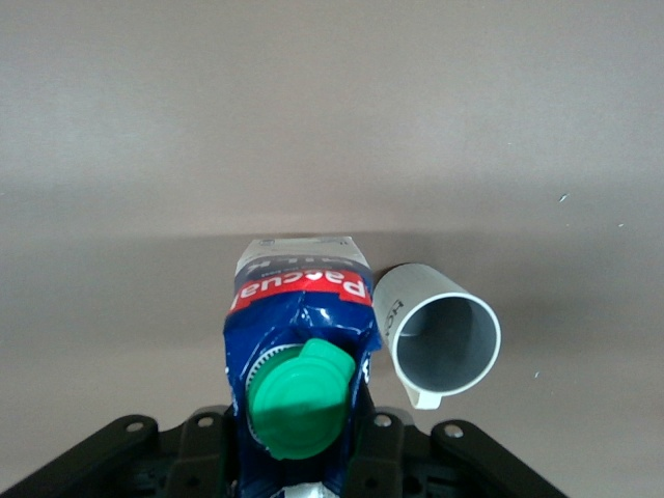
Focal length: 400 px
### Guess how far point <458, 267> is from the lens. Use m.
0.384 meters

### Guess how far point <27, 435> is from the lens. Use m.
0.378 meters

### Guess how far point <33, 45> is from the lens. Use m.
0.306 meters

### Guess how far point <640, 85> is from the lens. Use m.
0.362 meters

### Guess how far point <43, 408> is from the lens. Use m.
0.374 meters

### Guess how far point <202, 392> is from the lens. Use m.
0.387 meters

